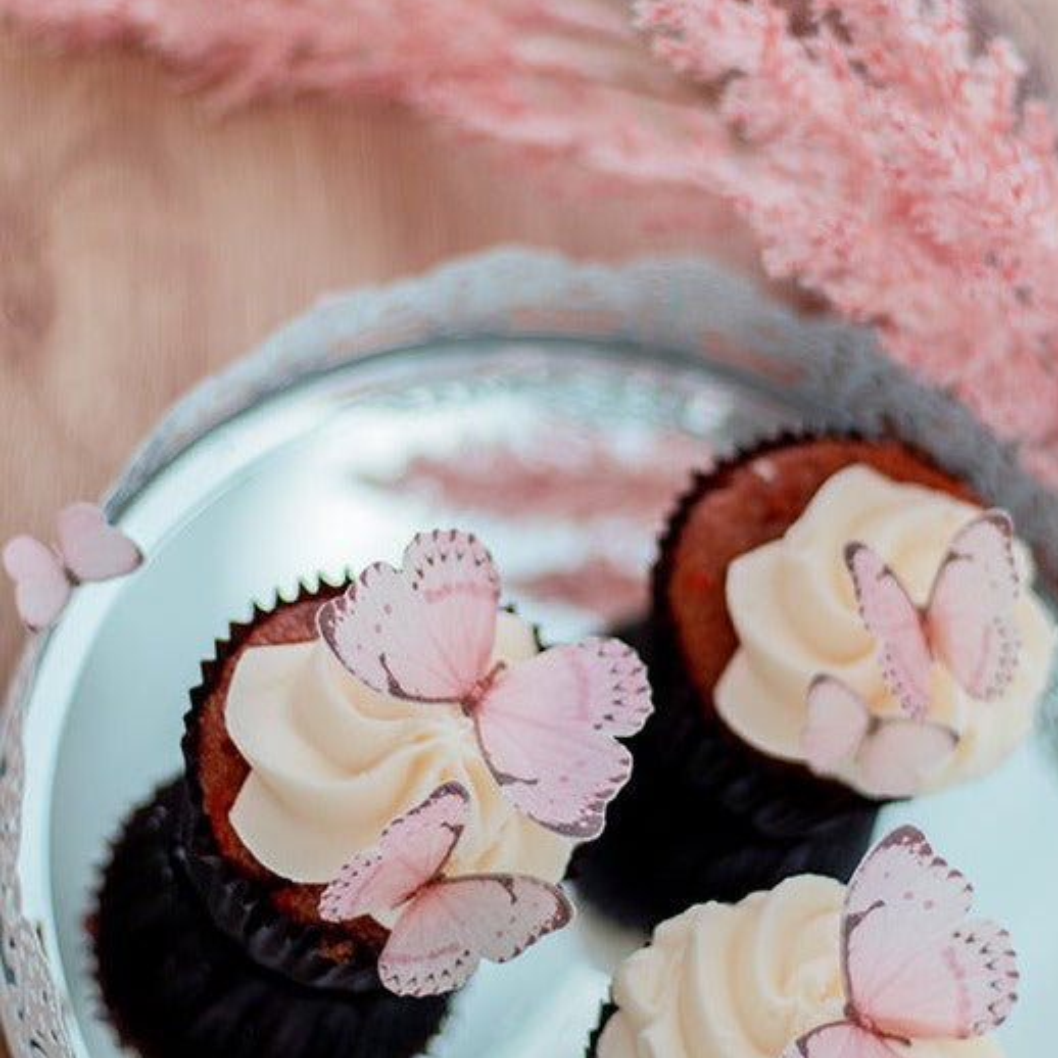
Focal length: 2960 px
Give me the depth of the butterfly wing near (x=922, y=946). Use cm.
Approx. 45.4 cm.

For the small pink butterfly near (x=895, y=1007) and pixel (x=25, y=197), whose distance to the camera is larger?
Pixel (x=25, y=197).

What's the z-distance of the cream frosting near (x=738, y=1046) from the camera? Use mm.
Approx. 480 mm.

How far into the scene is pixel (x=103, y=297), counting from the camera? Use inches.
Approx. 22.7 in.

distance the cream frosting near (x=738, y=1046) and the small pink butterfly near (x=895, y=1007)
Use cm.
Approx. 3.4 cm.

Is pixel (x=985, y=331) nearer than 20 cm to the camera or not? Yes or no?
No.

